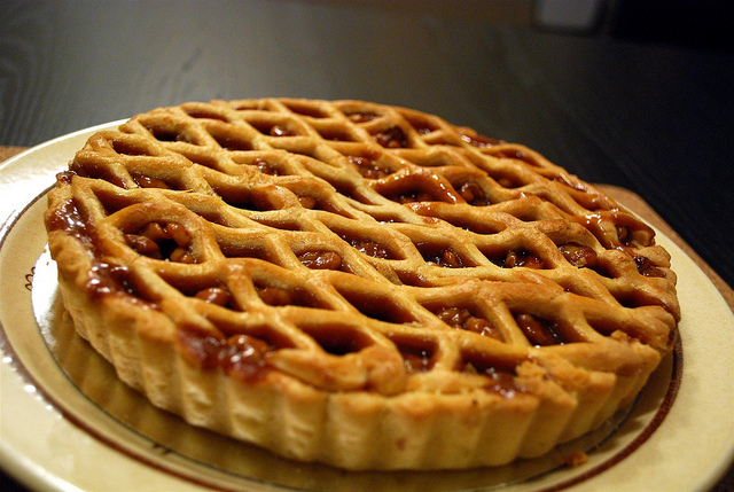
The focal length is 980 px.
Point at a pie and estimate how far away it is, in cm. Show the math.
Pixel: (357, 282)
Edges: (49, 227), (673, 337)
Apparent span = √((673 − 49)² + (337 − 227)²) = 634 px
Actual span ≈ 23.0 cm
Distance = focal length × actual span / apparent span = 980 × 23.0 / 634 = 35.6 cm
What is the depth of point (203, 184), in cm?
38.6
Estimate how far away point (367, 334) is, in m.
0.328
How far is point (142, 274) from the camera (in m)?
0.332
